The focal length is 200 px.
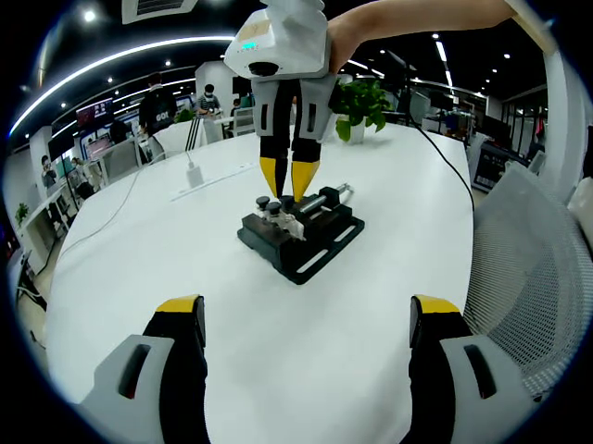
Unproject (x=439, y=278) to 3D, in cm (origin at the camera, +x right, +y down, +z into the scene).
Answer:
(17.6, 8.1, 19.9)

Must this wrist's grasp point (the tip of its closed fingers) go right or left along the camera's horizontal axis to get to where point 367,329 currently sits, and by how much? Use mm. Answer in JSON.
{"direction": "right", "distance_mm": 59}

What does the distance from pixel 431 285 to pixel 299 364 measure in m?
0.177

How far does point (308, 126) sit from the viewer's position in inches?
6.37

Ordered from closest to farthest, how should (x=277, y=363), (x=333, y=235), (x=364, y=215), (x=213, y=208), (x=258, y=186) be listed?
1. (x=277, y=363)
2. (x=333, y=235)
3. (x=364, y=215)
4. (x=213, y=208)
5. (x=258, y=186)

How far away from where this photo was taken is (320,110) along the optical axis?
0.152m

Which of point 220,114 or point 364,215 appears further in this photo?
point 220,114

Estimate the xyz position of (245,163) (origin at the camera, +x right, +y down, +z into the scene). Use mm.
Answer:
(-188, -173, 605)

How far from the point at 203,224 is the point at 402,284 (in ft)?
1.068

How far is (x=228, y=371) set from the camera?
124 mm

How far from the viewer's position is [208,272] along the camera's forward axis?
0.227m

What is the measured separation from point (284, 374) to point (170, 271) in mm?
203

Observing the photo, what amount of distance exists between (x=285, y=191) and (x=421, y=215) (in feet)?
0.919

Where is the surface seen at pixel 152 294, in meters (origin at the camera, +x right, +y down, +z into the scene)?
(-0.197, 0.103, 0.185)

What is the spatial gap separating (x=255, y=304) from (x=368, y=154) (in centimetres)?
62.6

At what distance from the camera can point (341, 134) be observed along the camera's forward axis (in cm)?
72.3

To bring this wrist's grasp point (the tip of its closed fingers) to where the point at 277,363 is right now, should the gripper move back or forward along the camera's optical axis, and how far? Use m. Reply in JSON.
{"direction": "forward", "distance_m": 0.020}

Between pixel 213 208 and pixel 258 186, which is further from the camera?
pixel 258 186

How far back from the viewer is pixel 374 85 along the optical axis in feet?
2.062

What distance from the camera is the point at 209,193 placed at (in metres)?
0.425

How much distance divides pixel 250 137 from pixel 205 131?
0.303 meters

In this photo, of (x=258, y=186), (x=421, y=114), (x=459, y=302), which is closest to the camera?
(x=459, y=302)

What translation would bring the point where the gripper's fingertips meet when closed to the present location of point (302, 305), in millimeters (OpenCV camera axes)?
(-4, 35, 74)

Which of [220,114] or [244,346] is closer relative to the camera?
[244,346]

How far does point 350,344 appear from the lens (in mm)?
149

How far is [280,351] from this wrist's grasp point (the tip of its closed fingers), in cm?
7.5

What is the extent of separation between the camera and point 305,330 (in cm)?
16.4
